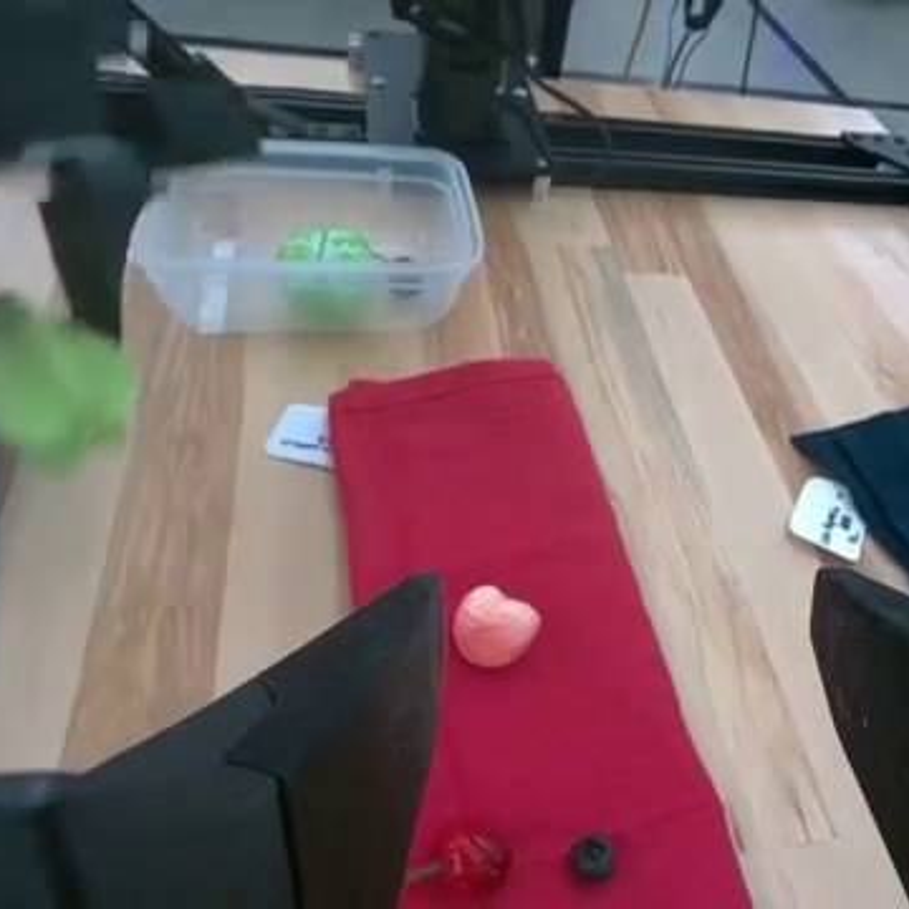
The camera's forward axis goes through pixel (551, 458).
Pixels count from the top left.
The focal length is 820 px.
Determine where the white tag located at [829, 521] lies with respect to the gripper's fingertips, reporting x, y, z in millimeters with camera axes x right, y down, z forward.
[125, 12, 292]
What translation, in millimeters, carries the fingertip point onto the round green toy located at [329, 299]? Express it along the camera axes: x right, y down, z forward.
[-124, -100, 307]
